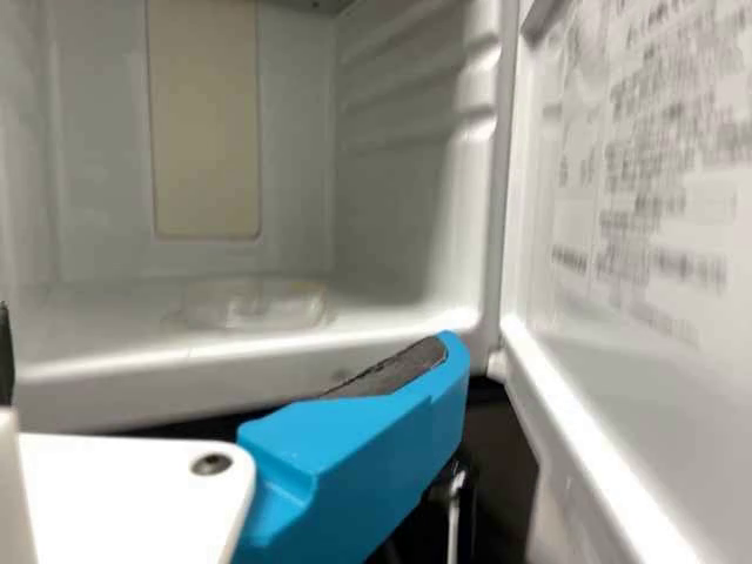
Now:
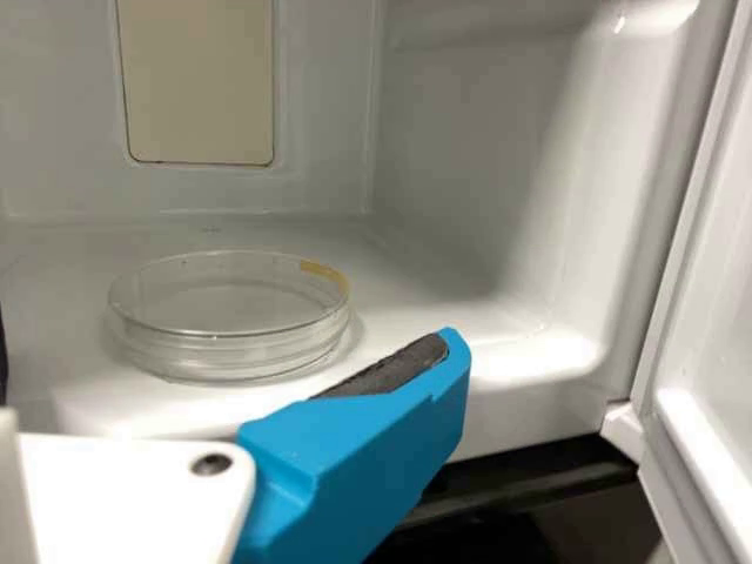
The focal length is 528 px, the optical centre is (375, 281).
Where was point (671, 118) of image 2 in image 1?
[493, 181]
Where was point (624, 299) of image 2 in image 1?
[484, 281]
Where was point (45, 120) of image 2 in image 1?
[95, 209]
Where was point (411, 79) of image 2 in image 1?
[357, 171]
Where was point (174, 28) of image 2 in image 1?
[189, 144]
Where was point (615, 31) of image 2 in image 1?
[463, 140]
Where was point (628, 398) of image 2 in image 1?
[499, 346]
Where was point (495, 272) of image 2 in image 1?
[419, 286]
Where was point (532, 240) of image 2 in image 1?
[437, 260]
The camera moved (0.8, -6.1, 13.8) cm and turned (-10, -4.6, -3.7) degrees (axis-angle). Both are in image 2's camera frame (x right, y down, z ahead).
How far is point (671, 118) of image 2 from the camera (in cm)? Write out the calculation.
Match in image 1: (493, 181)
Lens distortion: small
With the camera's turn undone = (493, 181) rotated by (10, 4.6, 3.7) degrees = (555, 88)
Shift in x = 555 - 671 = -116 px
Pixels from centre = 555 - 375 = 180 px
Depth = (focal length * move right - pixels from centre * move ahead) / shift = (528 * 0.8 - 180 * 13.8) / (-116) = (422.4 - 2484) / (-116) = -2061.6 / (-116) = 17.8 cm
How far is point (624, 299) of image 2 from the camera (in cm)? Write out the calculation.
Match in image 1: (484, 281)
Lens distortion: small
With the camera's turn undone = (484, 281) rotated by (10, 4.6, 3.7) degrees = (534, 196)
Shift in y = 196 - 299 = -103 px
Pixels from centre = 196 - 281 = -85 px
Depth = (focal length * move down - pixels from centre * move ahead) / shift = (528 * (-6.1) - (-85) * 13.8) / (-103) = (-3220.8 - (-1173)) / (-103) = -2047.8 / (-103) = 19.9 cm
